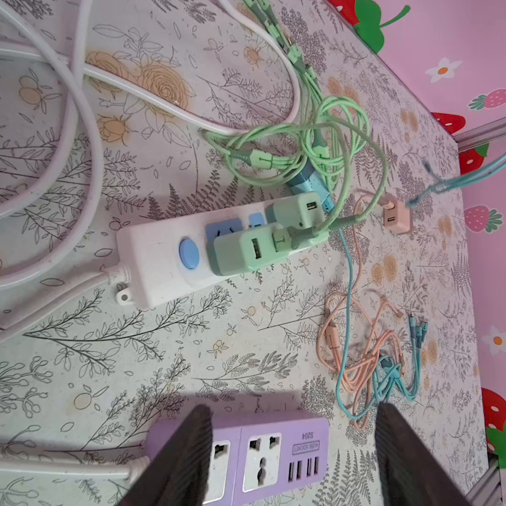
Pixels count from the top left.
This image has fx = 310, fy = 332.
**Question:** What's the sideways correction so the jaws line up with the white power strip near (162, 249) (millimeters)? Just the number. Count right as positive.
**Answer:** -88

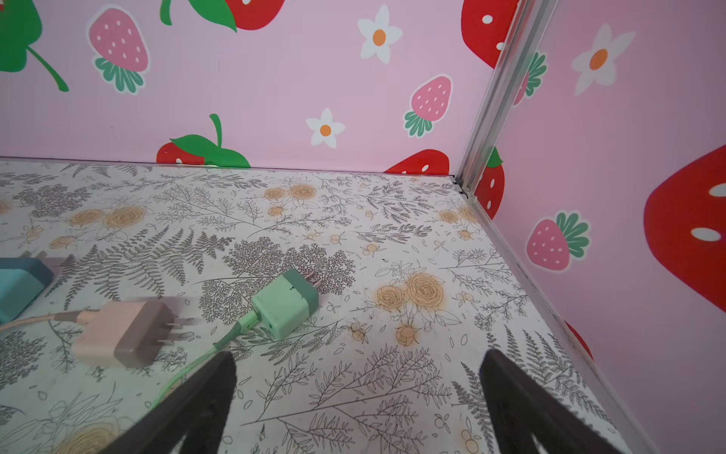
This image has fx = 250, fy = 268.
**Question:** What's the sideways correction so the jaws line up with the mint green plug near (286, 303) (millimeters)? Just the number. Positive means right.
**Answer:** -65

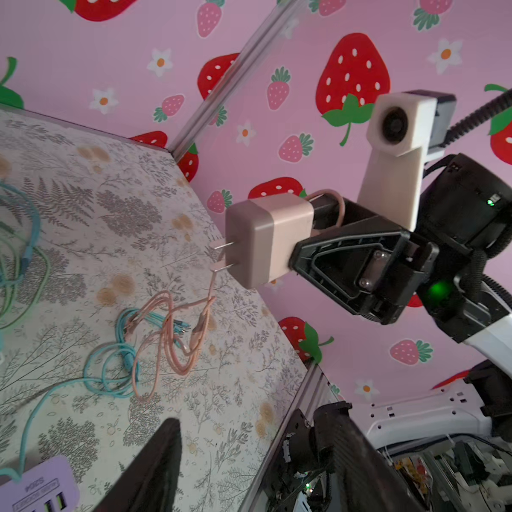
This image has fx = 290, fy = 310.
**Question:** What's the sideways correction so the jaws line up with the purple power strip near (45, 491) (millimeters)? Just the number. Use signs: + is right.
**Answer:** -192

